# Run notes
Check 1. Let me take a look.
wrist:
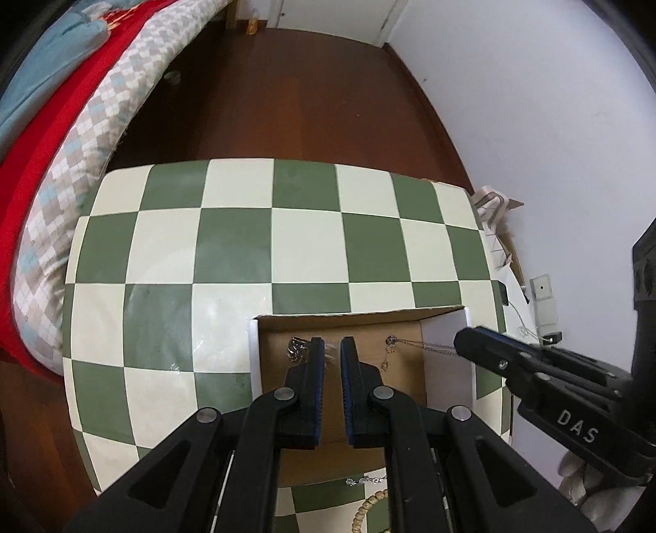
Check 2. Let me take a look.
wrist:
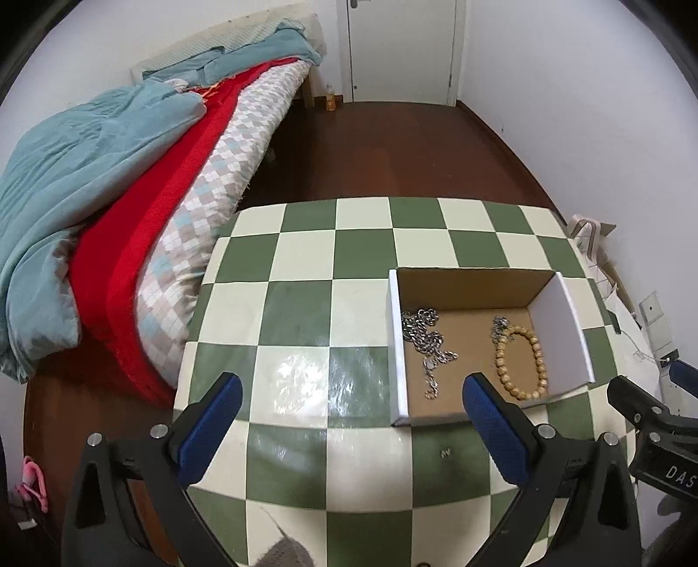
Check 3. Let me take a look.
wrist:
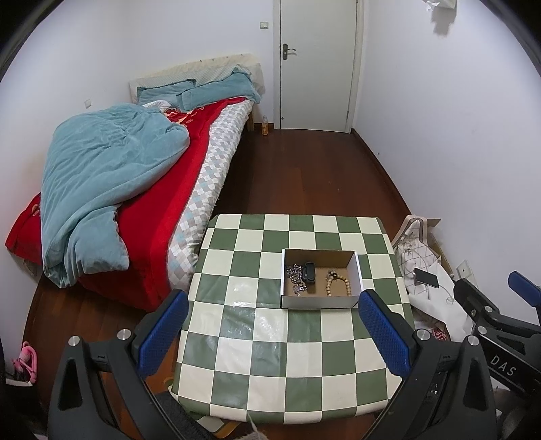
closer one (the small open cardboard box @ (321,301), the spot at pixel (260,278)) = small open cardboard box @ (321,301)
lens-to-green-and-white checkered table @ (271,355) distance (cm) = 37.1
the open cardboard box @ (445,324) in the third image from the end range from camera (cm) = 21.6
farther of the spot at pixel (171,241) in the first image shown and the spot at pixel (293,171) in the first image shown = spot at pixel (293,171) in the first image shown
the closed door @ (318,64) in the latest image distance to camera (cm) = 158.4
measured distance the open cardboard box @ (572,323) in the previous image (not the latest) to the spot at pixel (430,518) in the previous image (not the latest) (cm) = 21.4
